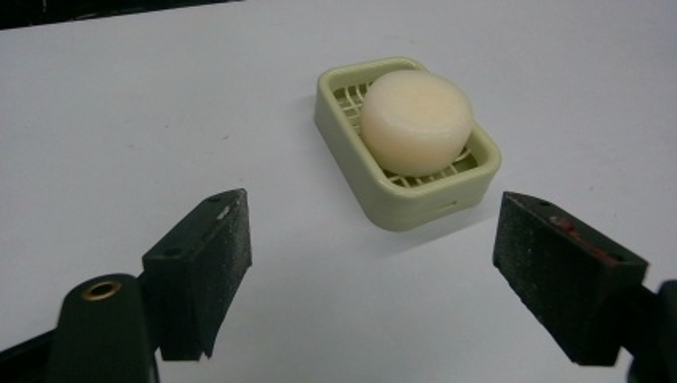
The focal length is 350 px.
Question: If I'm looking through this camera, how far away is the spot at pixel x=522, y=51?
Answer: Its depth is about 13.4 inches.

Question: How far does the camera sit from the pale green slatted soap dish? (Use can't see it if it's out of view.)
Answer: It's about 8.2 inches away.

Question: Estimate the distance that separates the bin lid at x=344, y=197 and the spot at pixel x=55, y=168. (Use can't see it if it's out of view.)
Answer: can't see it

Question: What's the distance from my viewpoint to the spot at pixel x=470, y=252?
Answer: 8.0 inches from the camera.

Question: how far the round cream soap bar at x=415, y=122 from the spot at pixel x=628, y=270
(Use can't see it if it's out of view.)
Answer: Estimated: 5.5 inches.

